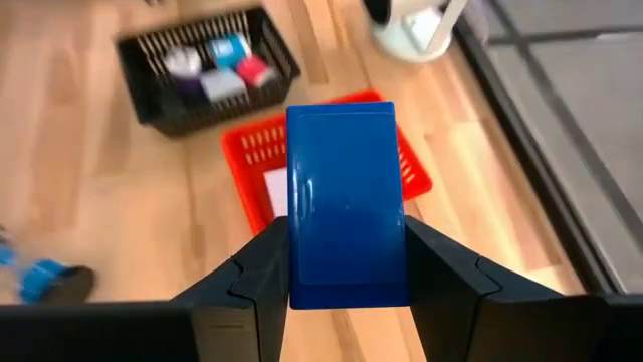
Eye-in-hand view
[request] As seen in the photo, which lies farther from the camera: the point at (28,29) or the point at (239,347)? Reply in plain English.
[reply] It's the point at (28,29).
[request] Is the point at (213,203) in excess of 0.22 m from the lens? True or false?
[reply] true
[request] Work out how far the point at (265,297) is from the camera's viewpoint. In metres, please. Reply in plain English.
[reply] The depth is 0.066 m.
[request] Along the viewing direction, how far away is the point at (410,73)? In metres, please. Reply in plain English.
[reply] Maybe 0.401 m.
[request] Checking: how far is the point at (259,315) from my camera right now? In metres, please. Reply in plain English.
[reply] Around 0.062 m.
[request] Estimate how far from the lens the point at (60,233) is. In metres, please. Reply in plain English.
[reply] Depth: 0.285 m.
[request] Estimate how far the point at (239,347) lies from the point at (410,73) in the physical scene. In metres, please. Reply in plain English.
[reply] About 0.401 m apart.
